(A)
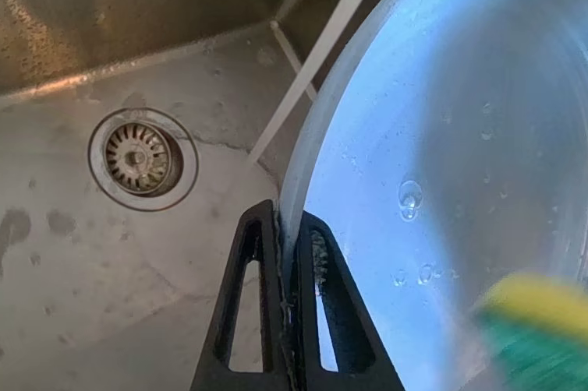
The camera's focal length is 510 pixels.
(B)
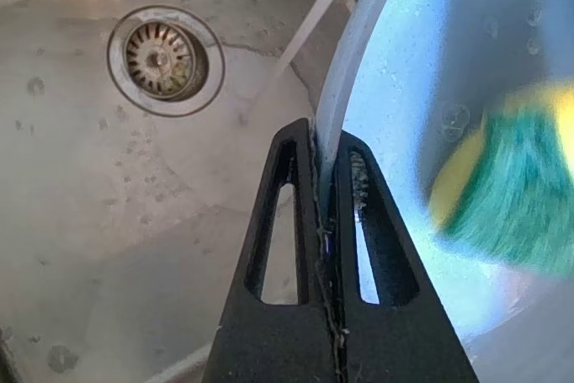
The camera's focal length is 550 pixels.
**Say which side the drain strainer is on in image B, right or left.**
left

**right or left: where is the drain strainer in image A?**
left

